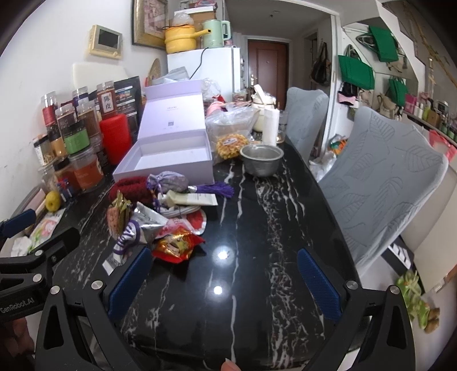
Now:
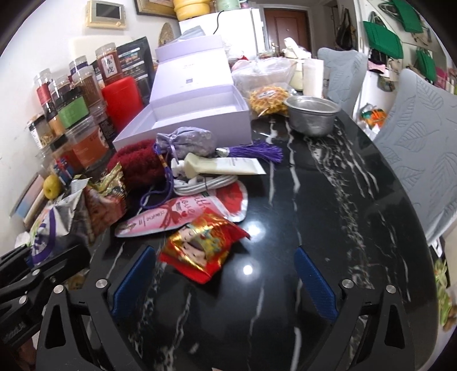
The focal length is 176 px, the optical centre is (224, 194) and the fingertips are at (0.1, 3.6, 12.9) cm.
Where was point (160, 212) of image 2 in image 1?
[151, 227]
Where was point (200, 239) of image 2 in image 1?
[176, 242]
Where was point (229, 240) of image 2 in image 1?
[193, 243]
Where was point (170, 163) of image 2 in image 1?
[157, 196]
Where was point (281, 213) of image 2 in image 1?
[227, 230]
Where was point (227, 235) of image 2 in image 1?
[191, 240]
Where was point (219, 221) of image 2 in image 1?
[188, 232]
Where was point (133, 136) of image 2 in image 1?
[129, 172]
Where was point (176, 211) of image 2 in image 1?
[161, 227]
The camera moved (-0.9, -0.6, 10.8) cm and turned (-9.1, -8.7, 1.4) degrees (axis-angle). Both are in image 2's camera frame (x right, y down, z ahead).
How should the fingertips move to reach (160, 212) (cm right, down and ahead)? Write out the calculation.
Match in image 1: (151, 227)
Lens distortion: too large to triangulate
Depth by eye ≈ 18.0 cm
Right of the camera ≈ -6.9 cm
Down from the camera ≈ 1.9 cm
Offset = (right, down, depth) - fingertips = (-6.9, 1.9, 18.0) - (0.1, 3.6, 12.9) = (-7.0, -1.7, 5.1) cm
Is that point where the fingertips would close? no
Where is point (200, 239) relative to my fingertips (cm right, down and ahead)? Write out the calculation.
Match in image 1: (176, 242)
Lens distortion: too large to triangulate
Depth by eye ≈ 12.6 cm
Right of the camera = (x - centre x) · depth / focal length = (200 - 224) · 12.6 / 176 = -1.7 cm
Down from the camera = (y - centre y) · depth / focal length = (239 - 194) · 12.6 / 176 = 3.2 cm
Offset = (right, down, depth) - fingertips = (-1.7, 3.2, 12.6) - (0.1, 3.6, 12.9) = (-1.8, -0.4, -0.3) cm
Is that point where the fingertips would close? yes
